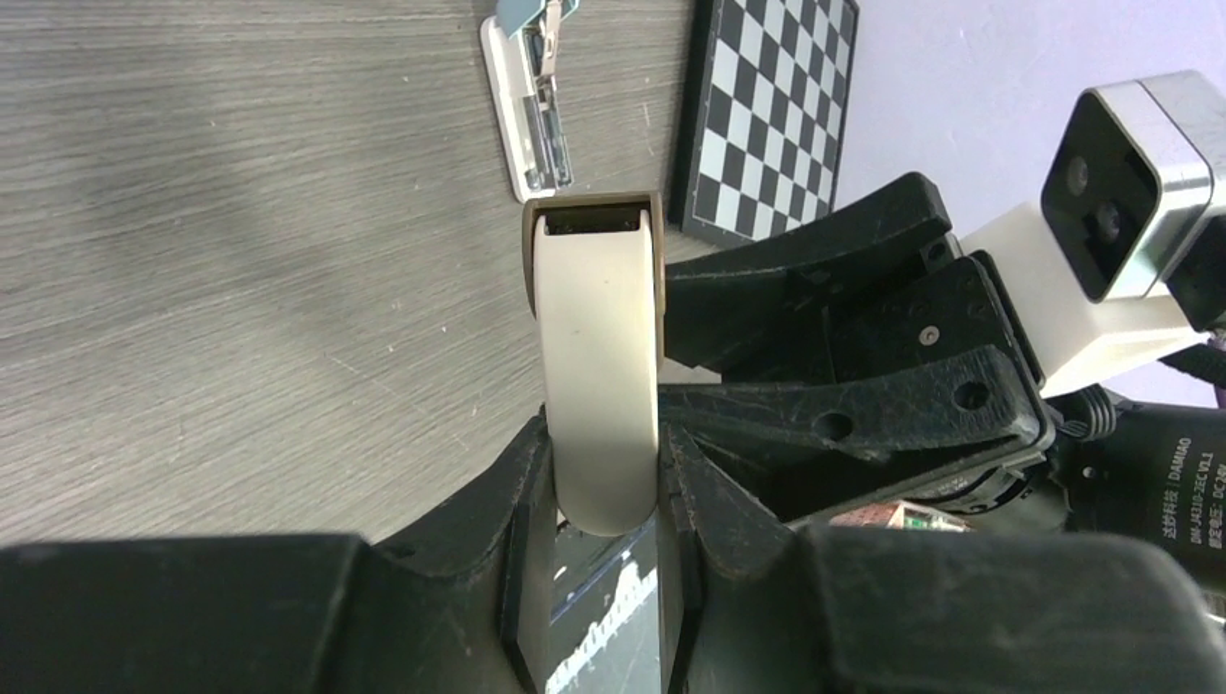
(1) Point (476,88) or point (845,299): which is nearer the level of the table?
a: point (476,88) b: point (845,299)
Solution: a: point (476,88)
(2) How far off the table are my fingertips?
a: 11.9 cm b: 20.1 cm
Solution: b: 20.1 cm
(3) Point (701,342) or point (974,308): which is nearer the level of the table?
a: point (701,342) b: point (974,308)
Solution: a: point (701,342)
